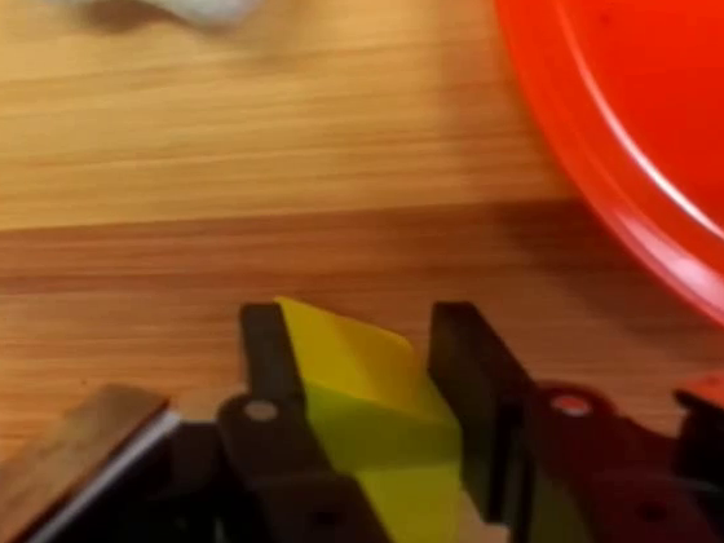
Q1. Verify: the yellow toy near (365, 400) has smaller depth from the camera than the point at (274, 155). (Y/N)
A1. Y

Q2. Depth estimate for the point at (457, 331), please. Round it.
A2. 17 centimetres

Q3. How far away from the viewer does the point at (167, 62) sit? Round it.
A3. 18 centimetres

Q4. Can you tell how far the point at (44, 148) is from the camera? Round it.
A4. 19 centimetres

